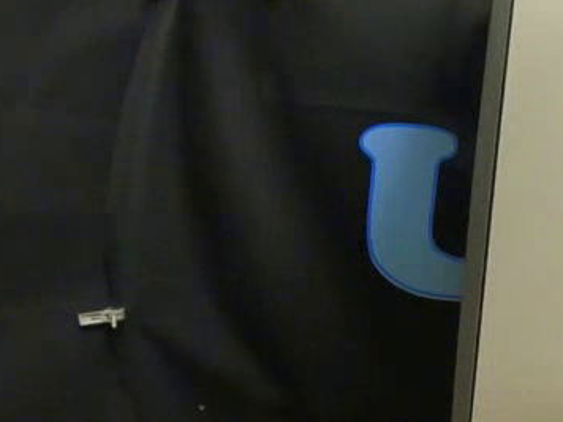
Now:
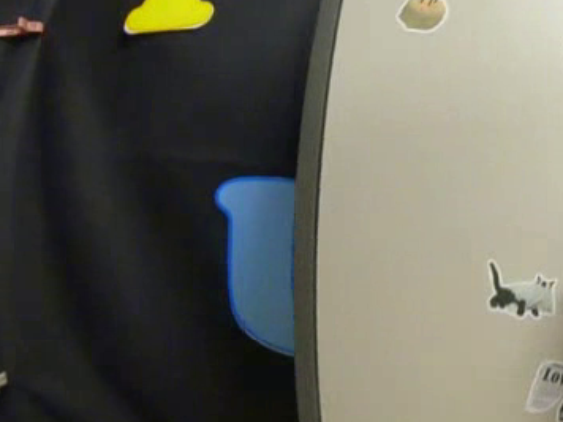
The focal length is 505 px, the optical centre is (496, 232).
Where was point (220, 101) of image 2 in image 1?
[367, 55]
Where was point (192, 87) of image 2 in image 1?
[336, 40]
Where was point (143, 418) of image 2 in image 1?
[261, 354]
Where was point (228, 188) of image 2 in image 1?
[372, 134]
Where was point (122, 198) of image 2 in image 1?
[264, 143]
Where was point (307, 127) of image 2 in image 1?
[490, 66]
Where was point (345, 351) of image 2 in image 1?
[511, 273]
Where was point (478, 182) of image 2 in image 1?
out of view
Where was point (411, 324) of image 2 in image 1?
out of view
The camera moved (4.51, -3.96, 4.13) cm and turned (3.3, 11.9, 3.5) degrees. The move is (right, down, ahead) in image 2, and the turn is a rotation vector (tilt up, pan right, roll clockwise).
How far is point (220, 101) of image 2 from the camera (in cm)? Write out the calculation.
Match in image 1: (367, 55)
Lens distortion: too large to triangulate
Depth ≈ 70.1 cm
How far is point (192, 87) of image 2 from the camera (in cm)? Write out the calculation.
Match in image 1: (336, 40)
Lens distortion: too large to triangulate
Depth ≈ 69.1 cm
